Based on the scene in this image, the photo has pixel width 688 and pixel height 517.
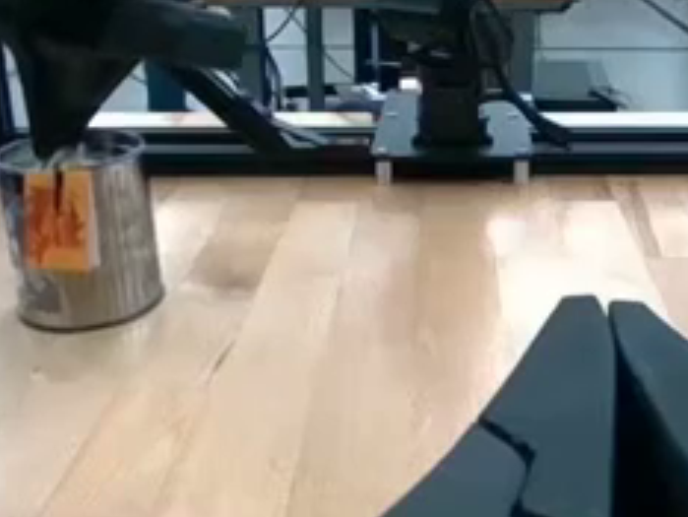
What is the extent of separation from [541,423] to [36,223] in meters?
0.495

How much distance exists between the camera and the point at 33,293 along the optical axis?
555 mm

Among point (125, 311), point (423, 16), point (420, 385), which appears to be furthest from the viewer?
point (423, 16)

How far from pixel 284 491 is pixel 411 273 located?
0.706 feet

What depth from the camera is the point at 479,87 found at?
74.0 cm

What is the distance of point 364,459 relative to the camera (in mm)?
422

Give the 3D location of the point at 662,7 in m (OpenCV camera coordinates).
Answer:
(1.495, -1.180, 4.277)

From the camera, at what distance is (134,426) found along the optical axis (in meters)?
0.461

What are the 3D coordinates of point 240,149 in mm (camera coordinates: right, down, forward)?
(-78, -87, 779)

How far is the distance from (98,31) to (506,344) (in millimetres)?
266

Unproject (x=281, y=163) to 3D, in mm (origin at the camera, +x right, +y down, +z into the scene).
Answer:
(-46, -75, 776)

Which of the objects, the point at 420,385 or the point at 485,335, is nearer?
the point at 420,385

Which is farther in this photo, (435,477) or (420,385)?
(420,385)

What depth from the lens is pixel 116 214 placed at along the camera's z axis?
21.29 inches

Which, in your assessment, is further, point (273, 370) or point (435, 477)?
point (273, 370)

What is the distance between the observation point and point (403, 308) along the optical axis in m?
0.552

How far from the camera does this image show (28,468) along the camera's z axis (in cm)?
43.6

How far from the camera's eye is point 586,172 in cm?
74.9

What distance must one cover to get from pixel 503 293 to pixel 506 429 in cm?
49.3

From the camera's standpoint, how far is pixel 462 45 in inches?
28.38

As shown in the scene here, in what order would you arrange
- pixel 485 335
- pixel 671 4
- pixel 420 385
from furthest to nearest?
1. pixel 671 4
2. pixel 485 335
3. pixel 420 385

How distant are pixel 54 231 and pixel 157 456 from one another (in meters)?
0.158

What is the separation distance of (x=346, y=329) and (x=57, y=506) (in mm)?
177
